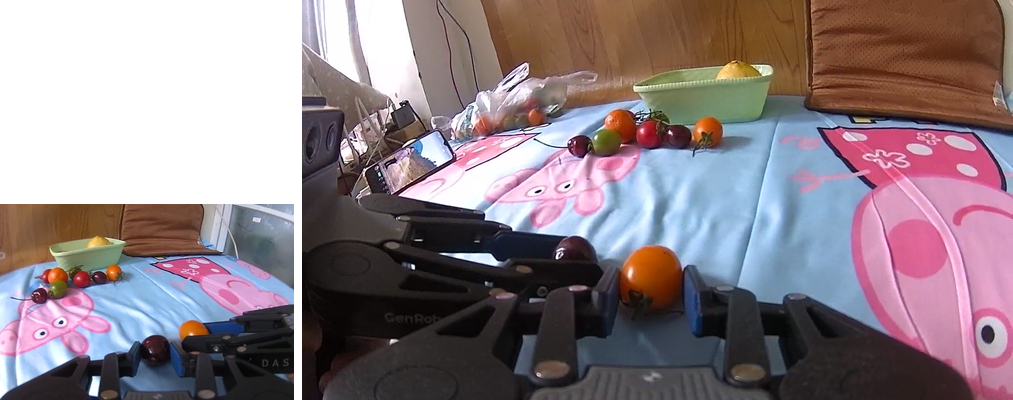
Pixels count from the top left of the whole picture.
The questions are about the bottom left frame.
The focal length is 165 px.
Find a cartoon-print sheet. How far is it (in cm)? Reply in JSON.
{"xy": [153, 299], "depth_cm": 25.3}
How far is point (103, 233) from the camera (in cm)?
49.4
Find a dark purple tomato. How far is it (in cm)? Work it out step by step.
Position in the image: (156, 349)
Opposite edges: (153, 335), (157, 365)
Apparent span = √((157 - 153)² + (365 - 335)²) = 30 px
Physical span ≈ 2.8 cm
Distance = focal length × physical span / apparent span = 165 × 2.8 / 30 = 15.4 cm
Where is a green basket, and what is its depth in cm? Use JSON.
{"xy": [87, 254], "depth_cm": 30.2}
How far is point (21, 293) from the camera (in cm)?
22.8
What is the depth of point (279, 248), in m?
0.502
